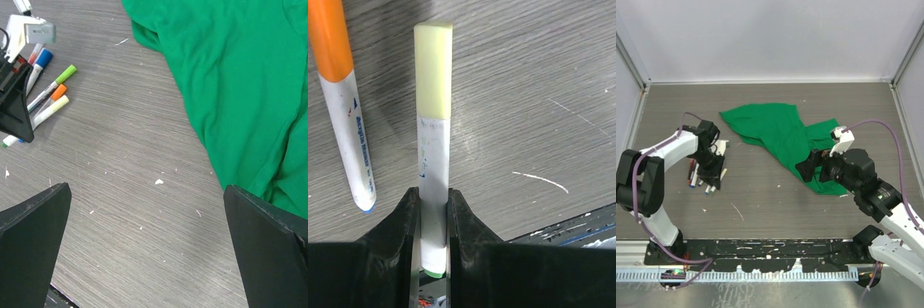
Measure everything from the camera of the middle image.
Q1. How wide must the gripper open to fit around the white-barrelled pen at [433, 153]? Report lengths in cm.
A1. 1.2cm.

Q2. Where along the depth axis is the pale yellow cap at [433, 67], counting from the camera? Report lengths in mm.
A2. 92mm.

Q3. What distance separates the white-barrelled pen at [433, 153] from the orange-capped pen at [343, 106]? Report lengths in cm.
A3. 3.9cm.

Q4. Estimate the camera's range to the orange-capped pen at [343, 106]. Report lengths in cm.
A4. 11.0cm.

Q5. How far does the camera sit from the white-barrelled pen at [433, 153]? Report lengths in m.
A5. 0.108m.

